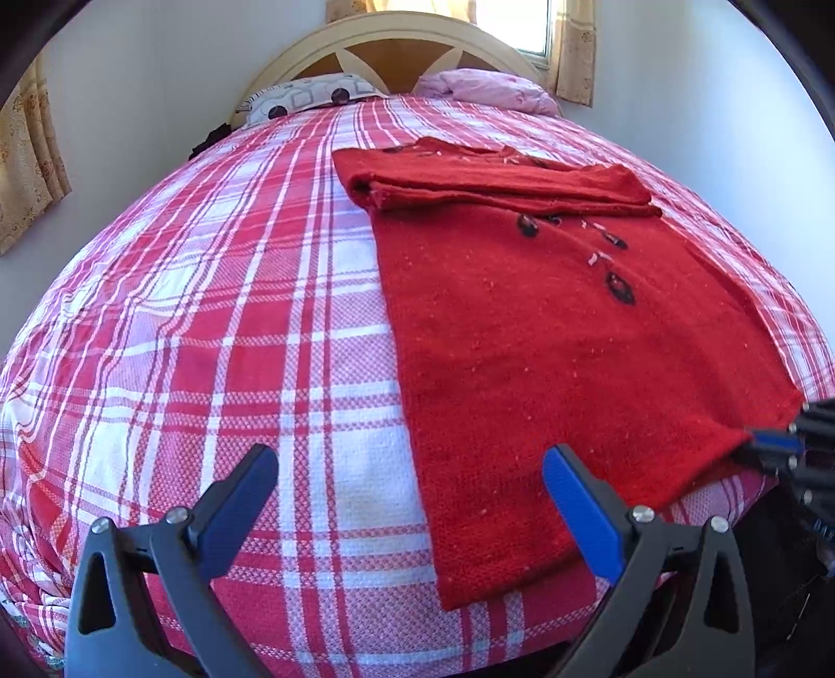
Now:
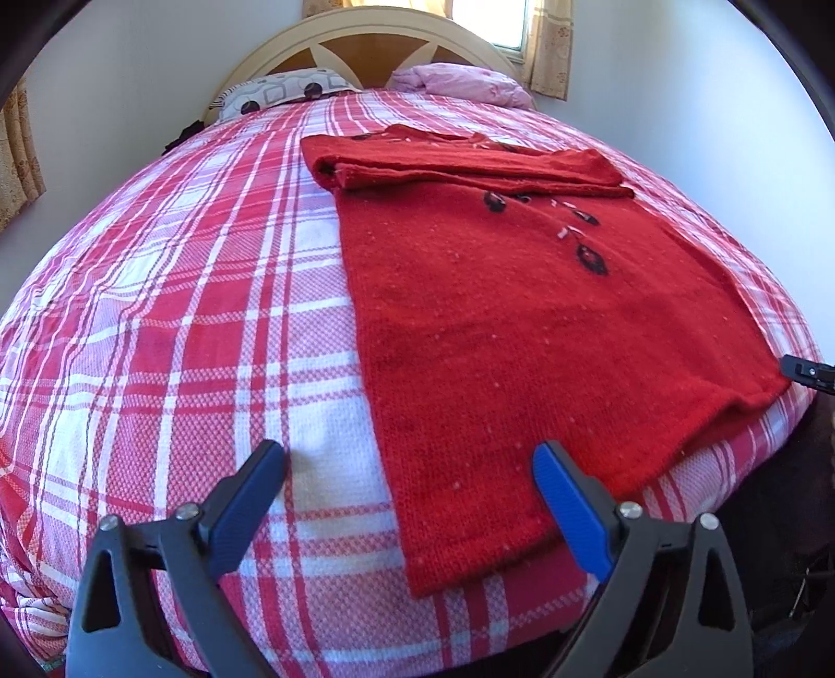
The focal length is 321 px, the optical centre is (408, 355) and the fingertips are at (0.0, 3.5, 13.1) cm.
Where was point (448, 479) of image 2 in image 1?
[478, 506]
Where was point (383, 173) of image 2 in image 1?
[418, 194]
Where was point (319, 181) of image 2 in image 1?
[354, 199]
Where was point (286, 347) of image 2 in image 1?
[328, 373]
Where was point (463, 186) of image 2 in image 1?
[496, 208]
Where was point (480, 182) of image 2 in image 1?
[512, 203]
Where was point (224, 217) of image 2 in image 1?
[259, 232]
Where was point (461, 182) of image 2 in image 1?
[494, 204]
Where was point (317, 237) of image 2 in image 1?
[355, 259]
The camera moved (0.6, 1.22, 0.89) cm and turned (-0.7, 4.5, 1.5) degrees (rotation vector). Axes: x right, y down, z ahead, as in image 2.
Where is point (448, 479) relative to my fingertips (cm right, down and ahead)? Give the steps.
Same point in image 1: (478, 506)
Lens distortion: too large to triangulate
Estimated depth: about 10.1 cm
Right of the camera: about 1.4 cm
Down from the camera: about 4.1 cm
From the fingertips = (right, down, depth) - fingertips = (1.4, 4.1, 10.1) - (0.0, 3.5, 13.1) = (1.4, 0.6, -3.0) cm
Between the fingers? maybe
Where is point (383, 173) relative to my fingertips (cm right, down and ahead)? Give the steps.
Same point in image 1: (418, 194)
Lens distortion: too large to triangulate
Estimated depth: about 23.1 cm
Right of the camera: about -2.0 cm
Down from the camera: about -14.9 cm
From the fingertips = (right, down, depth) - fingertips = (-2.0, -14.9, 23.1) - (0.0, 3.5, 13.1) = (-2.0, -18.4, 10.0) cm
Between the fingers? no
